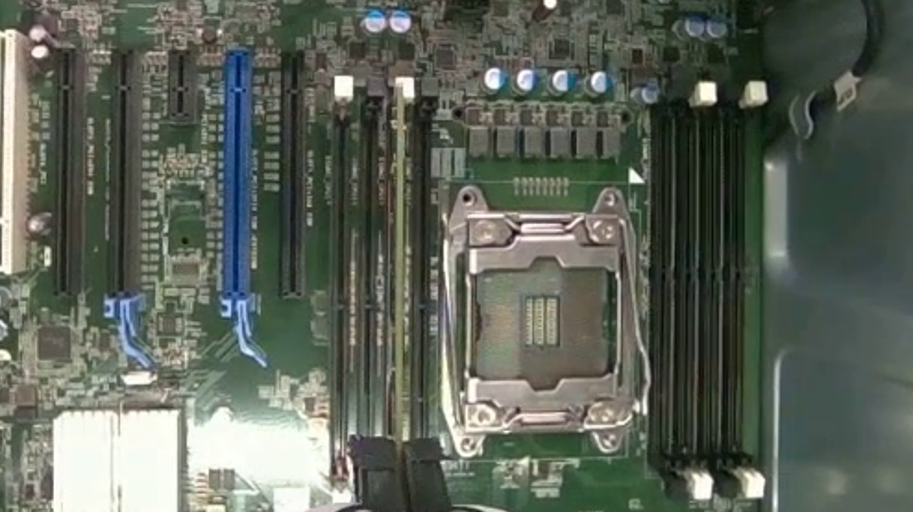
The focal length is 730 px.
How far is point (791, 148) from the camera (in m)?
0.280
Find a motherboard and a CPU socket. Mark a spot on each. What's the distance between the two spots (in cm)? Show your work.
Motherboard: at (267, 206), depth: about 27.5 cm
CPU socket: at (542, 339), depth: about 28.0 cm
Difference in the image plane: about 11.7 cm
Depth difference = 28.0 - 27.5 = 0.5 cm
Total distance = sqrt(difference in the image plane^2 + depth difference^2) = sqrt(11.7^2 + 0.5^2) = 11.7 cm
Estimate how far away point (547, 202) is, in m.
0.284
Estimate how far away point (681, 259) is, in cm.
28.3
